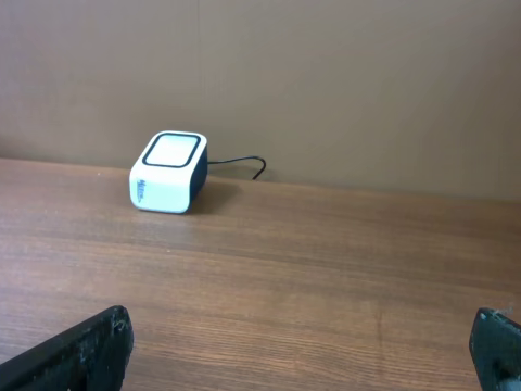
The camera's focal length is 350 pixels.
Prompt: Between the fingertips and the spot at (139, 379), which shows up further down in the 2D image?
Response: The spot at (139, 379)

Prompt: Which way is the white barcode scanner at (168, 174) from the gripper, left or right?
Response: Left

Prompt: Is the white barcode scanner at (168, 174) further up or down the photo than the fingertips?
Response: Up

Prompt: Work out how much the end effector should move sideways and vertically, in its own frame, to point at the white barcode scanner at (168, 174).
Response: Left by 7.4 in, then down by 4.2 in

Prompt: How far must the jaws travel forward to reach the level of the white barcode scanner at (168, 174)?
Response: About 15.2 in

